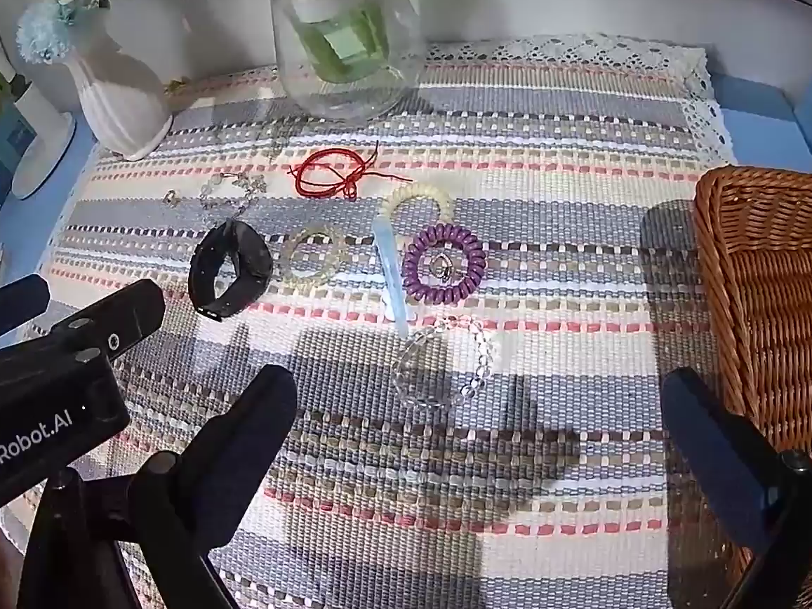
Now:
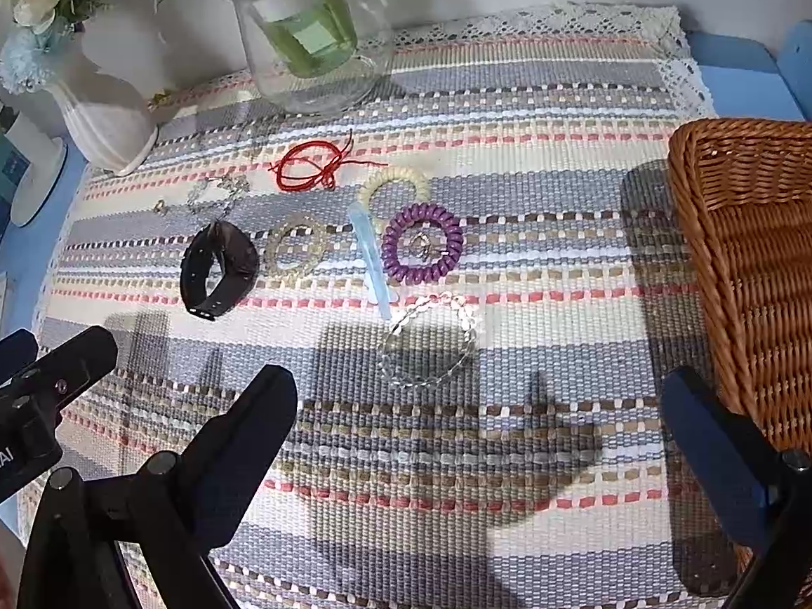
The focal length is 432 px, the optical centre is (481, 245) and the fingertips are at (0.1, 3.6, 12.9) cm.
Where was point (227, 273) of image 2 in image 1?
[241, 275]
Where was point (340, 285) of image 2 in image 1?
[356, 299]
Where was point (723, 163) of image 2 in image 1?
[742, 209]
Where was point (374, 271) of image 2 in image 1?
[393, 287]
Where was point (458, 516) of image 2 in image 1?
[463, 536]
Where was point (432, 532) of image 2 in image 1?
[436, 551]
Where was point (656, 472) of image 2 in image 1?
[658, 503]
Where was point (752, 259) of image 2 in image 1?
[762, 304]
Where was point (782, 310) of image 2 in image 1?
[787, 354]
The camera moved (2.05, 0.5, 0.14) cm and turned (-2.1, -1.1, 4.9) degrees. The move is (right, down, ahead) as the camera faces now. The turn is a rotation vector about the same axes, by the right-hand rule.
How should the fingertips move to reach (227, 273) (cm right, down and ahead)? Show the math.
Match in image 1: (241, 275)
Lens distortion: too large to triangulate
Depth by eye: about 25.7 cm
Right of the camera: about -17.3 cm
Down from the camera: about 1.9 cm
From the fingertips = (right, down, depth) - fingertips = (-17.3, 1.9, 25.7) - (0.1, 3.6, 12.9) = (-17.4, -1.7, 12.8) cm
Between the fingers? no
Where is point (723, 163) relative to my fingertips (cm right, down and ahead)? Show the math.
Match in image 1: (742, 209)
Lens distortion: too large to triangulate
Depth by eye: about 24.3 cm
Right of the camera: about 15.5 cm
Down from the camera: about -5.3 cm
From the fingertips = (right, down, depth) - fingertips = (15.5, -5.3, 24.3) - (0.1, 3.6, 12.9) = (15.4, -8.9, 11.4) cm
Between the fingers? no
